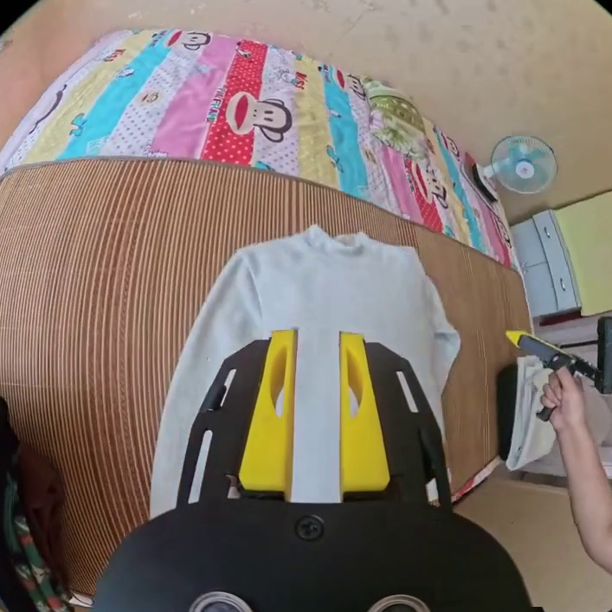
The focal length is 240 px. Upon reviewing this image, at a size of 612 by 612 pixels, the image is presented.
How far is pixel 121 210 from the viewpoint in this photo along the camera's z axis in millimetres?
350

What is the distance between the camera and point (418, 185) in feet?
2.558

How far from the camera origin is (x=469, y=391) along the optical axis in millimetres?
629

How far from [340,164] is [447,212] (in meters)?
0.490

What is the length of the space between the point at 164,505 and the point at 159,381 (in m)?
0.199

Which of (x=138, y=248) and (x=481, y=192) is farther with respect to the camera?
(x=481, y=192)

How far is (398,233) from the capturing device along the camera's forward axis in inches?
25.33

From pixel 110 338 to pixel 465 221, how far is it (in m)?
1.195

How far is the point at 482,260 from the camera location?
0.856 m

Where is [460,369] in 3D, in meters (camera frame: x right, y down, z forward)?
(0.464, 0.180, 0.627)

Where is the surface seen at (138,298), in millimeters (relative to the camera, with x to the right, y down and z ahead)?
(-264, -19, 337)

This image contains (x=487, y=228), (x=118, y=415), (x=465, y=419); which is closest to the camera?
(x=118, y=415)

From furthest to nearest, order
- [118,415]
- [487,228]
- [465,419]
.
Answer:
[487,228] → [465,419] → [118,415]

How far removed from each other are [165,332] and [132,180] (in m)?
0.303

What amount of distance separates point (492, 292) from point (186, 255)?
3.530 feet

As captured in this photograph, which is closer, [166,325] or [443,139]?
[166,325]

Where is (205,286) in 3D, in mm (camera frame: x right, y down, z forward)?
(-165, -34, 387)

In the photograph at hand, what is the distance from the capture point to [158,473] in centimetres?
27.5

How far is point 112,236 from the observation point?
33.6 cm

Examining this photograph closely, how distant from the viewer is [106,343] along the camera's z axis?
30.0 cm

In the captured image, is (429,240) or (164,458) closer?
(164,458)

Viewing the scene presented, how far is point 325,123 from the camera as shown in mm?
635

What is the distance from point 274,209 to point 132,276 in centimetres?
29.3
